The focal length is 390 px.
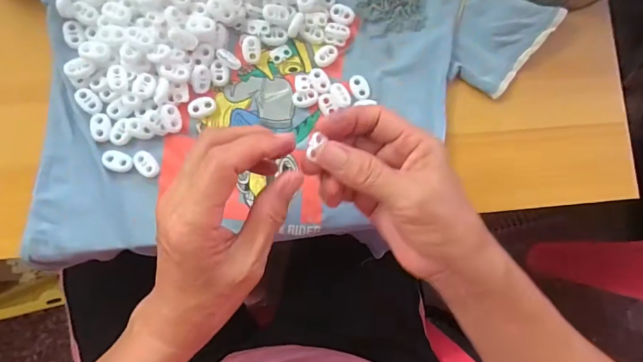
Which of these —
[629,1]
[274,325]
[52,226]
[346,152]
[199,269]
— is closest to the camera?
[199,269]

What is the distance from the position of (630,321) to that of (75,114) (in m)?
1.166

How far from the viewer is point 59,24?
306 mm

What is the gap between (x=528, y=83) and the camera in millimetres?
364

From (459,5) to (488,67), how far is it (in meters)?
0.063

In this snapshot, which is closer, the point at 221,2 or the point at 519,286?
the point at 519,286

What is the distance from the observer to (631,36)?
78.8cm

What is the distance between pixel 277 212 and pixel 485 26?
10.65 inches

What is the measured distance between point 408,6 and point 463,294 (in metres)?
0.252

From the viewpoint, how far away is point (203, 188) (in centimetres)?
20.7

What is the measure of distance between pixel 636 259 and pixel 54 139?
1010mm

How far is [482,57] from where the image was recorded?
0.360 m

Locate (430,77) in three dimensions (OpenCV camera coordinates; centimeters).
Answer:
(9.7, -9.2, 34.7)

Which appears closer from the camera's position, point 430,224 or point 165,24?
point 430,224

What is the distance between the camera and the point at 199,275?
0.709 feet

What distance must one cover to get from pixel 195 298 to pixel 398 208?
128 mm

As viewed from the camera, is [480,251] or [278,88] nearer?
[480,251]

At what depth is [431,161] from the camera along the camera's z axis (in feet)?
0.808

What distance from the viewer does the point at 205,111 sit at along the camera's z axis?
12.58 inches

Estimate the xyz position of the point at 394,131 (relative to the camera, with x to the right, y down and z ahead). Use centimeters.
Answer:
(4.8, -3.2, 25.5)

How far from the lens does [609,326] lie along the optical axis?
3.177 ft

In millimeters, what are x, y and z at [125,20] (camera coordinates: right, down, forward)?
(-153, -125, 303)

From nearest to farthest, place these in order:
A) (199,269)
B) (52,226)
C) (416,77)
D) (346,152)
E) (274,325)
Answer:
(199,269) < (346,152) < (52,226) < (416,77) < (274,325)
